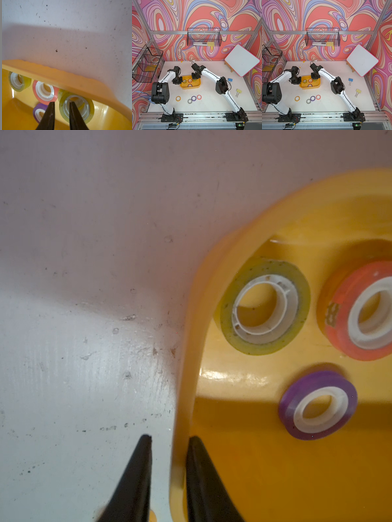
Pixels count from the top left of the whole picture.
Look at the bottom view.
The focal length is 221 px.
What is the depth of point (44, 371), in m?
0.141
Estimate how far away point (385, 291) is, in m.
0.125
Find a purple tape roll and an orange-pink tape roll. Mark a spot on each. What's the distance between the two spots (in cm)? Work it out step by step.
Purple tape roll: at (287, 406), depth ≈ 15.7 cm
Orange-pink tape roll: at (333, 326), depth ≈ 12.8 cm
Difference across the image ≈ 5.5 cm
Depth difference = 15.7 - 12.8 = 2.9 cm
Distance = √(difference across the image² + depth difference²) = √(5.5² + 2.9²) = 6.2 cm
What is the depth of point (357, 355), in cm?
13.3
